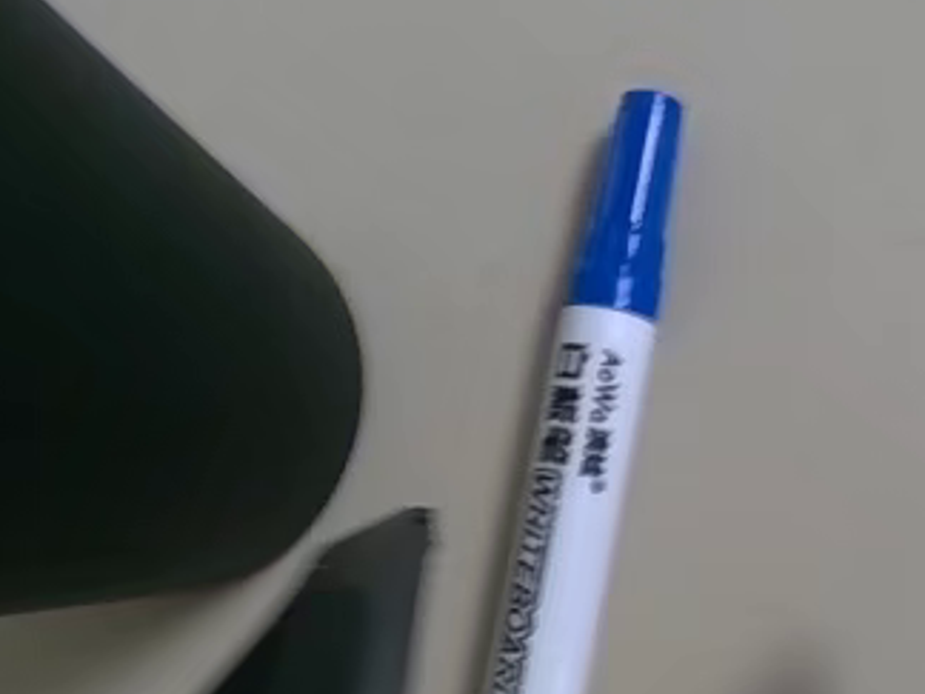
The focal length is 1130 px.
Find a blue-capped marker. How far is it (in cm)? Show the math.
Pixel: (566, 535)
Endpoints: (511, 546), (609, 565)
Span in the image = √((609 − 511)² + (565 − 546)²) = 100 px
Physical span ≈ 1.4 cm
Distance = focal length × physical span ÷ span in the image = 1130 × 1.4 ÷ 100 = 15.8 cm
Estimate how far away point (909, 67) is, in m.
0.164
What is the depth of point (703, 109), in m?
0.169
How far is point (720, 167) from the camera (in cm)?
16.7
